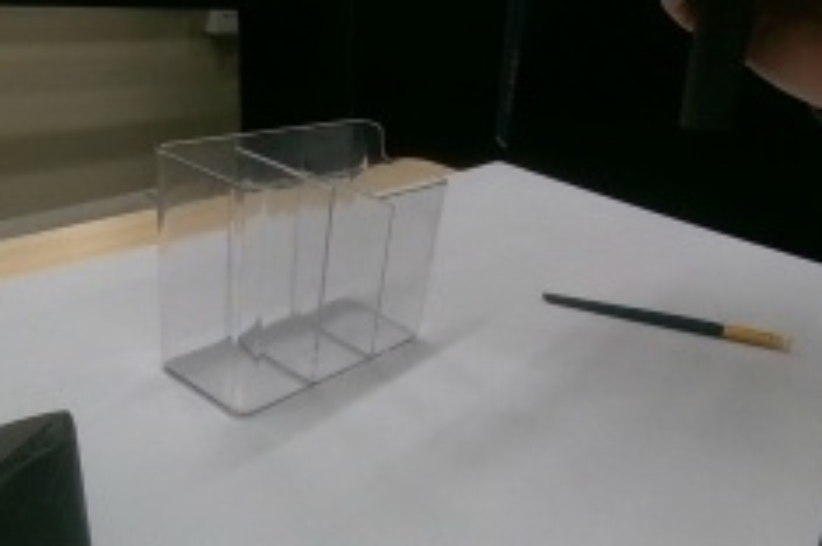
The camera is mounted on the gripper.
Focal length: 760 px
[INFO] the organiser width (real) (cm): 13.0
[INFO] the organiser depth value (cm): 29.7
